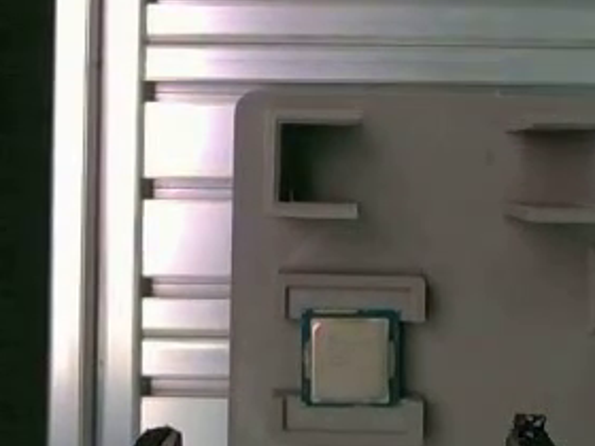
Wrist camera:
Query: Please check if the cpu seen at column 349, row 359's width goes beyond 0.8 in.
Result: yes
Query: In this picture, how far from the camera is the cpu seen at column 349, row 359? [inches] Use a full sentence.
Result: The depth of the cpu seen at column 349, row 359 is 13 in.
